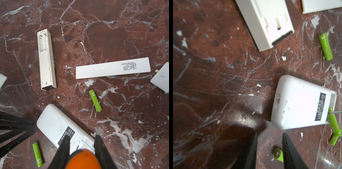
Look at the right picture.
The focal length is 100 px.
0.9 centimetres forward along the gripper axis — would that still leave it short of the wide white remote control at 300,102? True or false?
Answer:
true
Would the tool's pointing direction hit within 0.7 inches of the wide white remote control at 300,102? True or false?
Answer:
false
